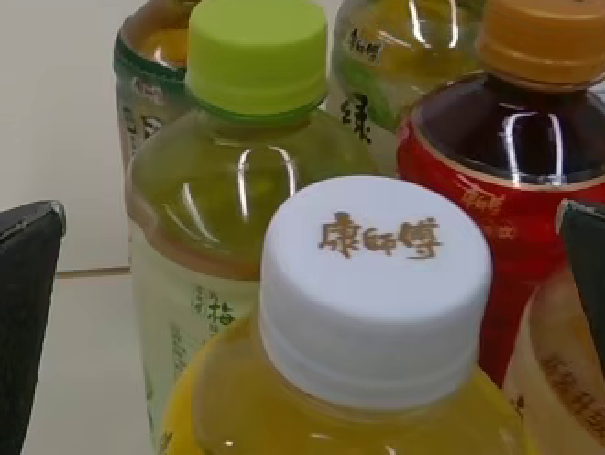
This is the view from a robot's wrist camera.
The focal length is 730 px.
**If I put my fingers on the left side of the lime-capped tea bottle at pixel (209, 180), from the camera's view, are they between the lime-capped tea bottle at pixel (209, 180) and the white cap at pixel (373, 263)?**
no

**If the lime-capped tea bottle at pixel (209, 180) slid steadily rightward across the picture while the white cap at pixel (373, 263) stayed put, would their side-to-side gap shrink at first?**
yes

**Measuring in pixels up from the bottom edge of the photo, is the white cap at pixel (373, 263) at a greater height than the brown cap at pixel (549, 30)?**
no

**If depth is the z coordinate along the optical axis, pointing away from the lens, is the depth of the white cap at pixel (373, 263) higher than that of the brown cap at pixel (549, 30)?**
no

